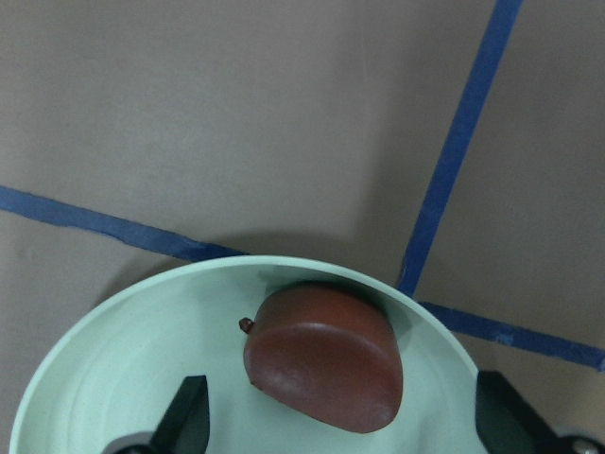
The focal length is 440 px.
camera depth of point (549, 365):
20cm
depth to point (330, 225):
18cm
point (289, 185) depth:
18cm
